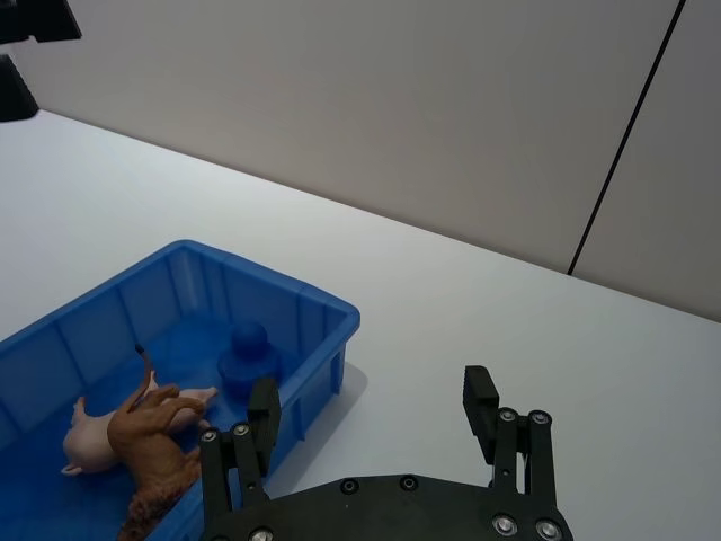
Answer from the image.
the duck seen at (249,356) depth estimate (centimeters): 33
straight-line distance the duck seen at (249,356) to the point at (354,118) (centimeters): 32
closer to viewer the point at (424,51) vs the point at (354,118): point at (424,51)
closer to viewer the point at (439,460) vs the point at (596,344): point at (439,460)
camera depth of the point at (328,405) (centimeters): 33
